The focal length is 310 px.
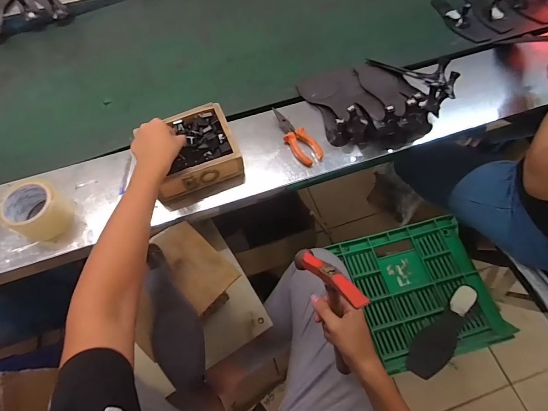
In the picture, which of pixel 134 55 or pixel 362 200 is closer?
pixel 134 55

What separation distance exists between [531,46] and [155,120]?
862mm

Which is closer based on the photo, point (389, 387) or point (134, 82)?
point (389, 387)

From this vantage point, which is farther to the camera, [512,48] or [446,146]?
[512,48]

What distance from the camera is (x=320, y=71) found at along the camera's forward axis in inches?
30.07

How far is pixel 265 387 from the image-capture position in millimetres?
1159

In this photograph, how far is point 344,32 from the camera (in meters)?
0.847

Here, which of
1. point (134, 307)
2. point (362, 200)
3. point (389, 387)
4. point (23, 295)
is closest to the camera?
point (134, 307)

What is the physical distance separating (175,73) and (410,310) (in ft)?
2.650

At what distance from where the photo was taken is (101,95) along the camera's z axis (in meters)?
0.743

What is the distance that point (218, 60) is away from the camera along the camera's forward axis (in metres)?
0.810

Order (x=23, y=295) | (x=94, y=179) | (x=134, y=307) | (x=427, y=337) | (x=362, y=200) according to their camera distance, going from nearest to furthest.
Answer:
(x=134, y=307), (x=94, y=179), (x=427, y=337), (x=23, y=295), (x=362, y=200)

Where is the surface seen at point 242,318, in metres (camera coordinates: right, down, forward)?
(-0.064, 0.224, 0.618)

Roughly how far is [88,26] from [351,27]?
0.733m

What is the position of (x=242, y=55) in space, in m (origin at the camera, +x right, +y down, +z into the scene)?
(-0.084, -0.396, 0.823)

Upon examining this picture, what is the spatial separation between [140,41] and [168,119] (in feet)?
1.152

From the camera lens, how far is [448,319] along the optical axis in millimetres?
720

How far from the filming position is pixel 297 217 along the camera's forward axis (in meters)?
1.210

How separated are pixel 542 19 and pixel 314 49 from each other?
671 millimetres

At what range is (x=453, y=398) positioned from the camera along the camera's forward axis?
1187 millimetres

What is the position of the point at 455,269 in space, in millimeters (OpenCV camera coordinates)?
(433, 153, 769)

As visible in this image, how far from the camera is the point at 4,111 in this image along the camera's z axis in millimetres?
710

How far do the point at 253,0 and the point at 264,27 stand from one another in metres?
0.124
